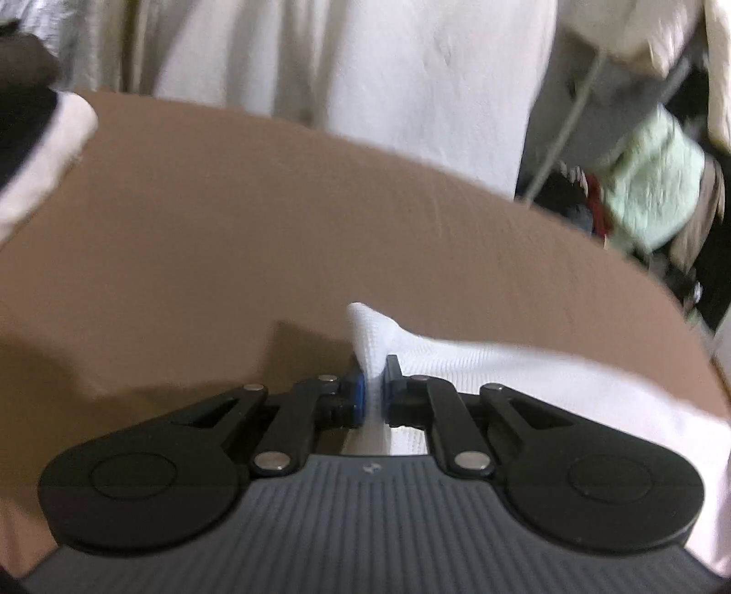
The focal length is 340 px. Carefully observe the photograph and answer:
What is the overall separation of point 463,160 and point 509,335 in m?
0.48

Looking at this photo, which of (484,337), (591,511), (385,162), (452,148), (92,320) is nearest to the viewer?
(591,511)

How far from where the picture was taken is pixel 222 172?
0.29 meters

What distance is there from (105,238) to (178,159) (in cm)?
13.4

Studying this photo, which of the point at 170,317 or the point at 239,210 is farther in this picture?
the point at 239,210

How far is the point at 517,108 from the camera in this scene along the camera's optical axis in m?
0.58

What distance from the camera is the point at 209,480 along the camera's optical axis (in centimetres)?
5.3

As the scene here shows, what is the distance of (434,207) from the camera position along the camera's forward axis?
377 mm

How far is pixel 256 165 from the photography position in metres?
0.32

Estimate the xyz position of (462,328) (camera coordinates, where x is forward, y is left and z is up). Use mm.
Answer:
(249, -68, -26)

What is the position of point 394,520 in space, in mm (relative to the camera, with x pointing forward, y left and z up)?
(48, -4, -38)

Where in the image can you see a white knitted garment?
(526, 366)

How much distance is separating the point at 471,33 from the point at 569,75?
1.272 ft

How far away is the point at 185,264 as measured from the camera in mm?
203

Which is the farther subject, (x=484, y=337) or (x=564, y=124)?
(x=564, y=124)

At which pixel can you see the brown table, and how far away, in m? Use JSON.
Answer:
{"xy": [273, 220], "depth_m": 0.265}

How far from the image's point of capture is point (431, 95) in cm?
55.3

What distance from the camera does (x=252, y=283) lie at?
21.3 centimetres

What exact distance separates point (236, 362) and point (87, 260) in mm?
137
